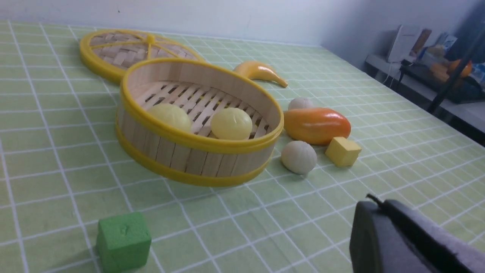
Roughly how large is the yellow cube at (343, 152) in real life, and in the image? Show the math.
True span ~ 5.0 cm
Opposite edges: (329, 144), (356, 160)
Span in the image = sqrt((356 - 329)**2 + (160 - 144)**2) = 31 px
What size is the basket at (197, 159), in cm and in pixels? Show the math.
True span ~ 19.4 cm
Opposite edges: (120, 98), (273, 148)
Span in the image = sqrt((273 - 120)**2 + (148 - 98)**2) = 161 px
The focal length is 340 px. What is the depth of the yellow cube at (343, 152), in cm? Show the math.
Depth = focal length * true span / span in the image = 340 * 5.0 / 31 = 54.8 cm
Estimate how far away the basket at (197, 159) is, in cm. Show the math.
Depth = focal length * true span / span in the image = 340 * 19.4 / 161 = 41.0 cm
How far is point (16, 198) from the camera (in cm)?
31.6
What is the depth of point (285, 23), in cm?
100.2
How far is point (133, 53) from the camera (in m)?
0.576
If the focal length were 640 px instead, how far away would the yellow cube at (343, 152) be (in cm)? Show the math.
Depth = focal length * true span / span in the image = 640 * 5.0 / 31 = 103.2 cm
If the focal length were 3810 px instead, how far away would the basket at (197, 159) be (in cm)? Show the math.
Depth = focal length * true span / span in the image = 3810 * 19.4 / 161 = 459.1 cm
